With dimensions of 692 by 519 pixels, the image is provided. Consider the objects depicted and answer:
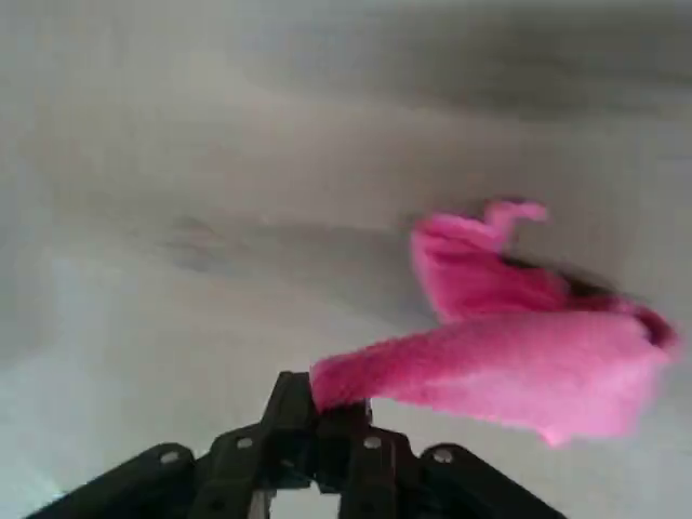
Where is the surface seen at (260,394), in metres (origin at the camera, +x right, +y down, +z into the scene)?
(-0.071, 0.104, 0.332)

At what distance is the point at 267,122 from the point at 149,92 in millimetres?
62

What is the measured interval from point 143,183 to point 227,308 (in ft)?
0.315

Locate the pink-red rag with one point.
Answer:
(519, 342)

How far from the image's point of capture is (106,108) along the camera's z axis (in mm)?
218

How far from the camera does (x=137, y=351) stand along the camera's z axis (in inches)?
13.14

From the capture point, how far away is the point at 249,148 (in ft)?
0.705

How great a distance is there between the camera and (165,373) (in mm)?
342

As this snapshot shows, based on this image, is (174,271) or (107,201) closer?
(107,201)

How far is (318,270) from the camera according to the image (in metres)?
0.251

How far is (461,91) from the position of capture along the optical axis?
0.180 metres

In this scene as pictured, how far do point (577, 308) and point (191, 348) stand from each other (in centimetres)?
26.3

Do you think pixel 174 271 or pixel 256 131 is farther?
pixel 174 271

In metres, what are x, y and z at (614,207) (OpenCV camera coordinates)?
(0.125, -0.027, 0.195)

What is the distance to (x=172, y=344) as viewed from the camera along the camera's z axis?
0.319m

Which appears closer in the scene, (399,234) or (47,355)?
(399,234)

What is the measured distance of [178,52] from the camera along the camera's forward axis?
19.5cm

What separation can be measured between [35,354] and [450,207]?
379 millimetres
